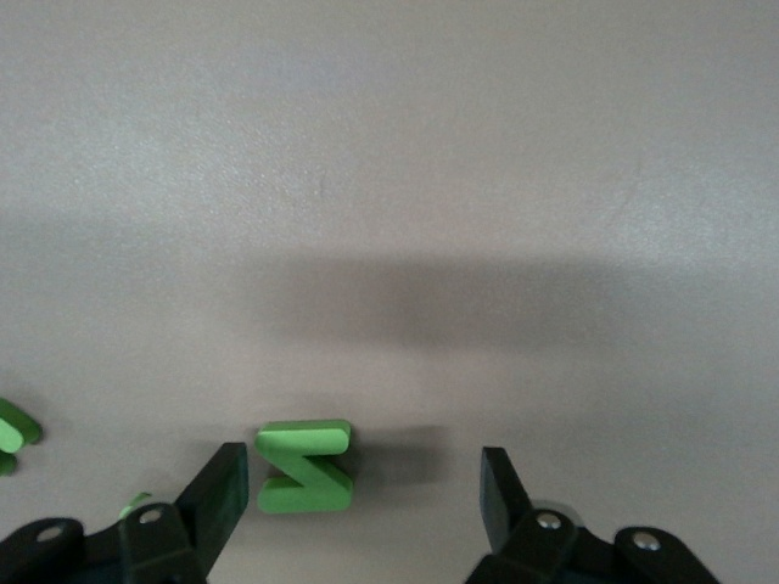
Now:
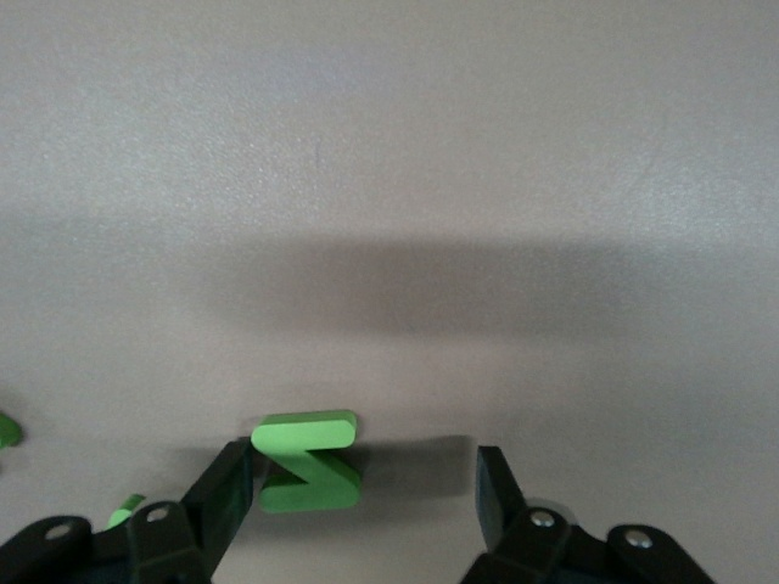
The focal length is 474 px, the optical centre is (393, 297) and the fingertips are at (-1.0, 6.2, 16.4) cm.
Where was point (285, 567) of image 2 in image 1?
[280, 565]
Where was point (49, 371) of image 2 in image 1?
[69, 376]
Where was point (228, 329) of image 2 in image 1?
[235, 341]
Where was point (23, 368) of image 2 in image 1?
[46, 372]
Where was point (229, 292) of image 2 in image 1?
[237, 308]
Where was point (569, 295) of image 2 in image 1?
[551, 318]
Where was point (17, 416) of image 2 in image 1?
[38, 417]
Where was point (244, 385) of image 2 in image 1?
[248, 393]
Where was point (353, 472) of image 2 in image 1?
[346, 478]
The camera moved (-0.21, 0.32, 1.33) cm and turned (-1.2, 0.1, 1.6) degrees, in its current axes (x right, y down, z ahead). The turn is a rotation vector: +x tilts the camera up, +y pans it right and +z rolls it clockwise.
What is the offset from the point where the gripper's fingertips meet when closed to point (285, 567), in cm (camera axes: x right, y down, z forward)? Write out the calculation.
Same point in image 1: (280, 565)
Lens distortion: small
Corrected for the turn = (280, 565) rotated by (1.2, -0.1, -1.6) degrees = (288, 555)
Disparity in y = 555 − 567 = -12 px
Pixels from centre = 555 − 297 = 258 px
Depth = (focal length × move down − pixels from centre × move ahead) ÷ disparity = (474 × 0.32 − 258 × 1.33) ÷ (-12) = (151.68 − 343.14) ÷ (-12) = -191.46 ÷ (-12) = 16.0 cm
Right of the camera ≈ -3.7 cm
Down from the camera ≈ 9.3 cm
From the fingertips = (right, down, depth) − fingertips = (-3.7, 9.3, 16.0) − (-1.0, 6.2, 16.4) = (-2.7, 3.1, -0.4) cm
Between the fingers? no
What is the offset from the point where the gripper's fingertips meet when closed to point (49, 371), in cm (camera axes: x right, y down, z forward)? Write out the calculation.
Same point in image 1: (69, 376)
Lens distortion: small
Corrected for the turn = (69, 376) rotated by (1.2, -0.1, -1.6) degrees = (71, 375)
Disparity in x = 71 − 49 = 22 px
Pixels from centre = 71 − 393 = -322 px
Depth = (focal length × move right − pixels from centre × move ahead) ÷ disparity = (474 × (-0.21) − (-322) × 1.33) ÷ 22 = (-99.54 − (-428.26)) ÷ 22 = 328.72 ÷ 22 = 14.9 cm
Right of the camera ≈ -11.0 cm
Down from the camera ≈ 2.4 cm
From the fingertips = (right, down, depth) − fingertips = (-11.0, 2.4, 14.9) − (-1.0, 6.2, 16.4) = (-10.0, -3.8, -1.5) cm
Between the fingers? no
